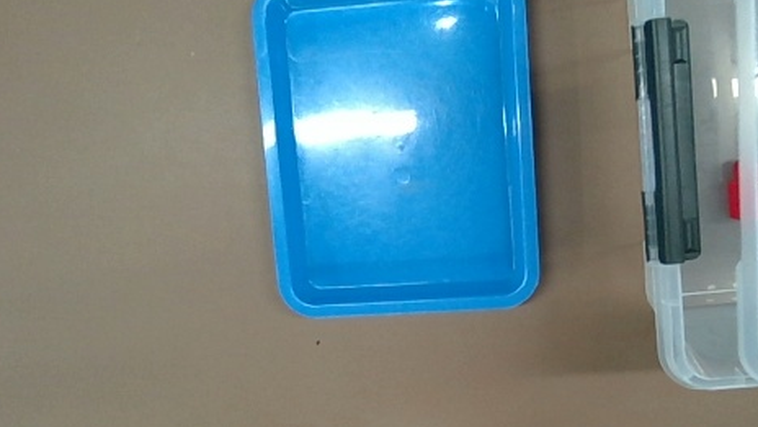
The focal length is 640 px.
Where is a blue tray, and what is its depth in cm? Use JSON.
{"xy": [397, 161], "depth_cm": 64.8}
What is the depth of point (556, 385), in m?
0.67
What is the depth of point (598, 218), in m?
0.65
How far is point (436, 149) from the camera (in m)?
0.65
